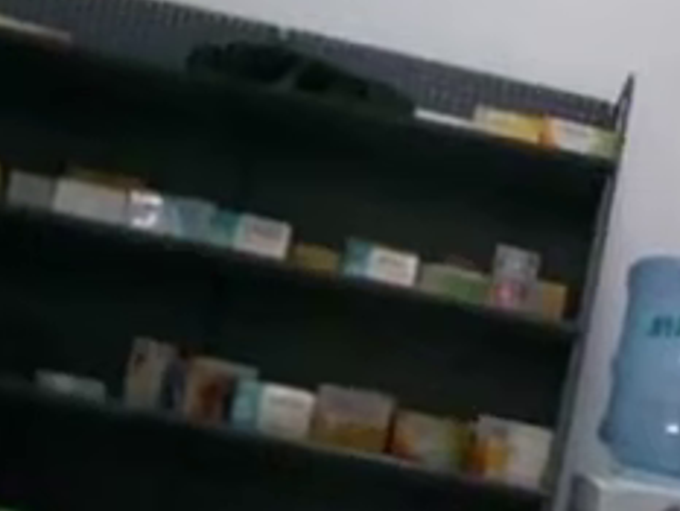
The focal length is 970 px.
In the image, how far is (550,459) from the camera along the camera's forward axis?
5.523ft

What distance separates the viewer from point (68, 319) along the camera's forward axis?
6.759 ft

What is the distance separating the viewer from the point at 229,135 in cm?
204.7

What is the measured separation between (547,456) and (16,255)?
113.7 cm

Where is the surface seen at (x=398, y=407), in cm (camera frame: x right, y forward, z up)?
(12.3, 194.7, -30.6)

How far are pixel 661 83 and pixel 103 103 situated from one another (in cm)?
114.5

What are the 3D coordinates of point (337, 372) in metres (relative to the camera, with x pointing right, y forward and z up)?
(0.002, 1.981, -0.237)

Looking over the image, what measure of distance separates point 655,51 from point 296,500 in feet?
3.91

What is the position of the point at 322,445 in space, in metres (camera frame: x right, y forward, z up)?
(-0.024, 1.710, -0.333)

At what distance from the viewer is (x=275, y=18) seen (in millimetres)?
2099

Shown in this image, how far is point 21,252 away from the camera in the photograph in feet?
6.85

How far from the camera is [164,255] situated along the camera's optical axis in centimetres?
196.3

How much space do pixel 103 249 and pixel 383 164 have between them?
0.58m

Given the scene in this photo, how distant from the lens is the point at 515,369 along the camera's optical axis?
1936mm

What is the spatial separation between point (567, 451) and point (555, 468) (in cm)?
17.0

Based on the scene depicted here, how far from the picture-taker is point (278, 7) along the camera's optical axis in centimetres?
210.3

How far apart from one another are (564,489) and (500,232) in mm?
533

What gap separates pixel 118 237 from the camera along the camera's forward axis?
6.064 ft
